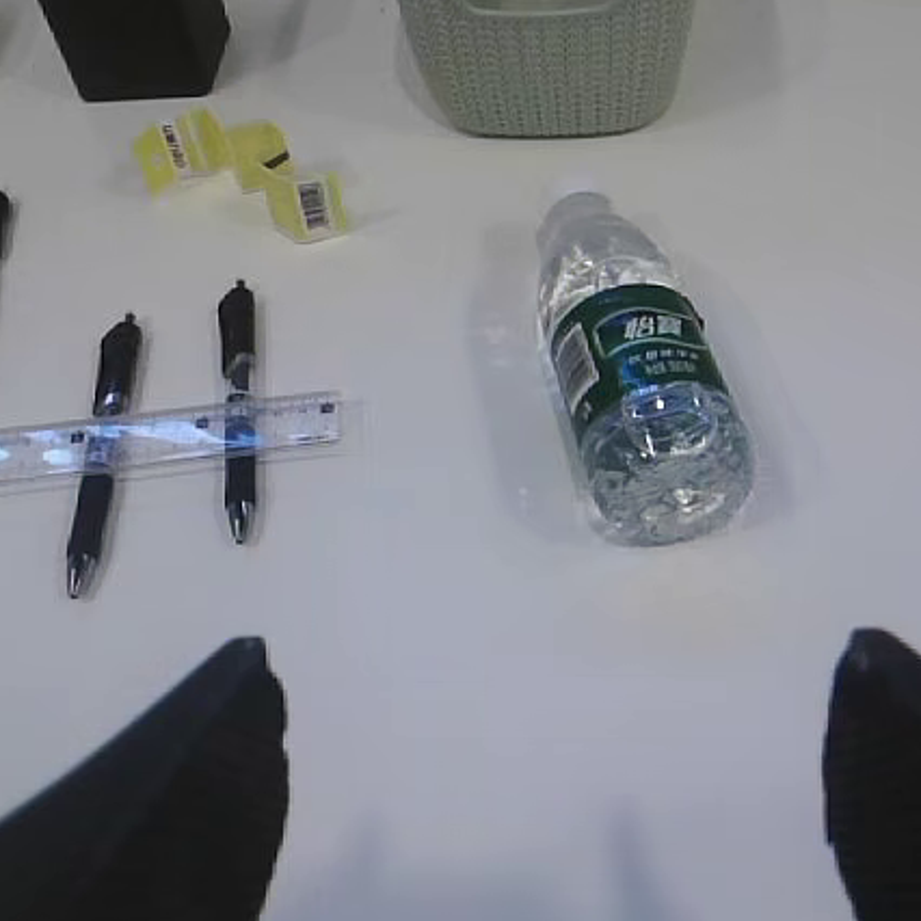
gripper-frame vertical shift to the basket at (543, 37): 3.9 cm up
the bottle at (643, 377) approach-axis distance ahead of gripper: 24.5 cm
the basket at (543, 37) observed depth: 49.7 cm
the bottle at (643, 377) left-right relation to gripper: Right
